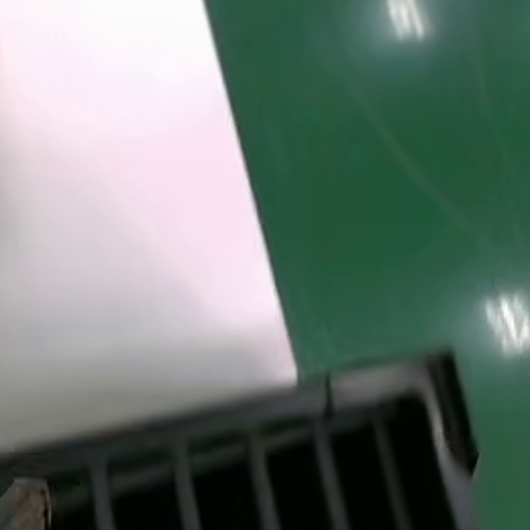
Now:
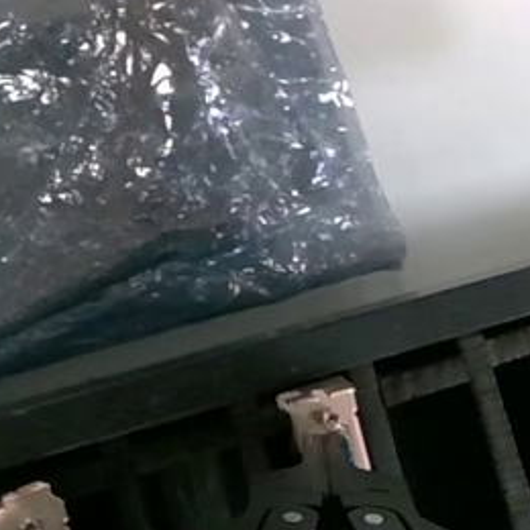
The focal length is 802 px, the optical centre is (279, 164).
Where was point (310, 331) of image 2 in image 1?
out of view
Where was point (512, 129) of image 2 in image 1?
[56, 318]
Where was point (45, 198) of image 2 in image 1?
out of view
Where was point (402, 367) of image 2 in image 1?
out of view
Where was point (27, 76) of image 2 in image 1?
out of view
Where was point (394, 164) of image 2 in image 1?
out of view
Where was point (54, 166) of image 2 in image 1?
out of view
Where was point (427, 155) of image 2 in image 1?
out of view
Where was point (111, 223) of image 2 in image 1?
out of view
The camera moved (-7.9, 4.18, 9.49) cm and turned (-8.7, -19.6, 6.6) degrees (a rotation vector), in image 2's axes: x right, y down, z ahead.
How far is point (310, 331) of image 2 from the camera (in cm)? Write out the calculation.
In image 1: out of view, so can't triangulate
Depth ≈ 23.5 cm
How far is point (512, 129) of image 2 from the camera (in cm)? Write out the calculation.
In image 1: (56, 318)
Lens distortion: small
Corrected for the turn = (56, 318) rotated by (8.7, 19.6, -6.6) degrees = (349, 199)
Shift in x = 349 - 512 = -163 px
Pixels from centre = 349 - 279 = 70 px
Depth = (focal length × move right - pixels from centre × move ahead) / shift = (802 × (-7.9) - 70 × 9.49) / (-163) = (-6335.8 - 664.3) / (-163) = -7000.1 / (-163) = 42.9 cm
